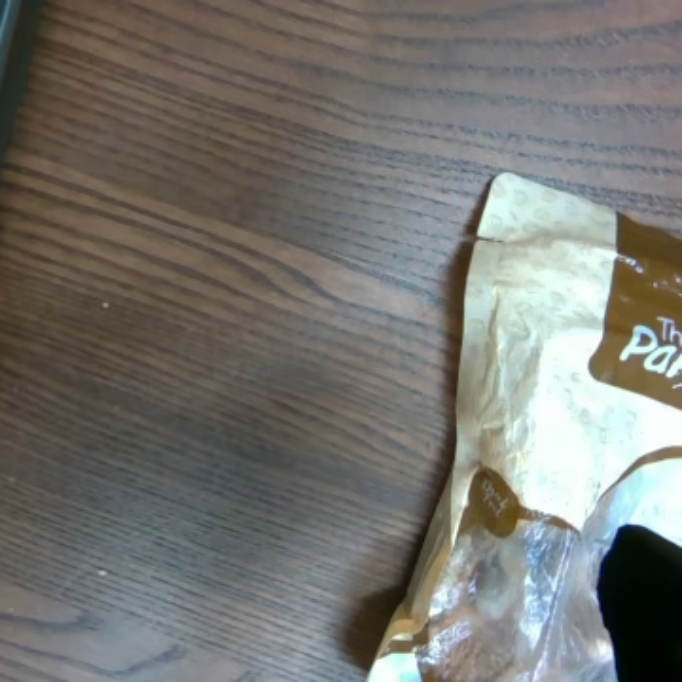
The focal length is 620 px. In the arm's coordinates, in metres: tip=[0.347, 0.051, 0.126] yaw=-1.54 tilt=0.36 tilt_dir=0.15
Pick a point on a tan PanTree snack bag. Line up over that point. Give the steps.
Tan PanTree snack bag: at (669, 389)
Where the gripper would land: (285, 396)
Error right in the image: about 0.123 m
Error up in the image: about 0.010 m
Image right, in the arm's axes = (cos(yaw), sin(yaw)) = (cos(-1.54), sin(-1.54)) = (0.031, -1.000)
Image up, in the arm's axes = (-sin(yaw), cos(yaw)) = (1.000, 0.031)
Move = error right * image right + error up * image up = 0.123 * (0.031, -1.000) + 0.010 * (1.000, 0.031) = (0.014, -0.123) m
New position = tip + move = (0.347, 0.051) + (0.014, -0.123) = (0.361, -0.072) m
Length of the move = sqrt(0.014^2 + (-0.123)^2) = 0.124 m
Lined up to begin with (within 0.02 m)? 0.124 >= 0.02, so no
